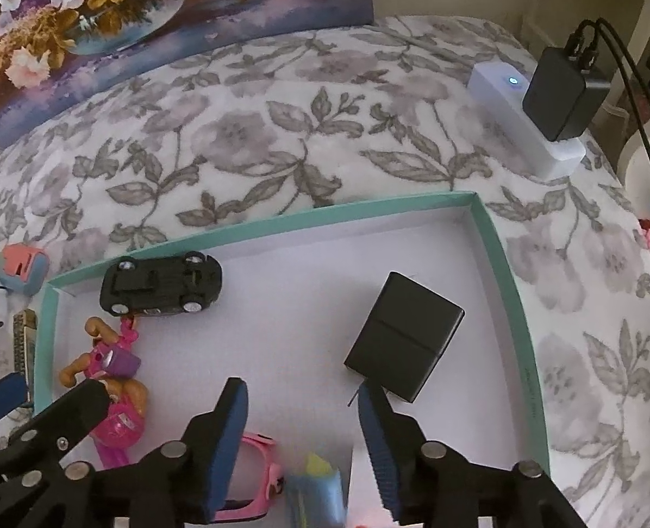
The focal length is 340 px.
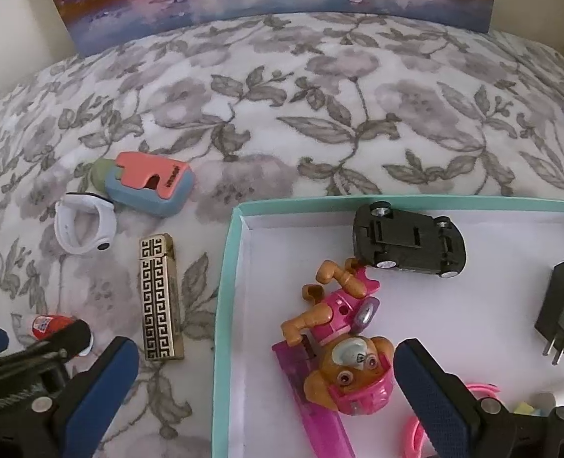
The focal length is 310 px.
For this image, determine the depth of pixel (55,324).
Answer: 6.5 in
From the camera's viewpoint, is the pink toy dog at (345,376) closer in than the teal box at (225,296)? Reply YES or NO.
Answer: YES
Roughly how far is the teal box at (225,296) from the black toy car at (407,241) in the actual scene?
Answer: 3.9 in
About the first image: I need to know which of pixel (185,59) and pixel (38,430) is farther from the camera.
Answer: pixel (185,59)
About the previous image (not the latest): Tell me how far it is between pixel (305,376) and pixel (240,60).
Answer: 12.4 in
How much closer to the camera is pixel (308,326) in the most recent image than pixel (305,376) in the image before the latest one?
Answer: 1.1 in
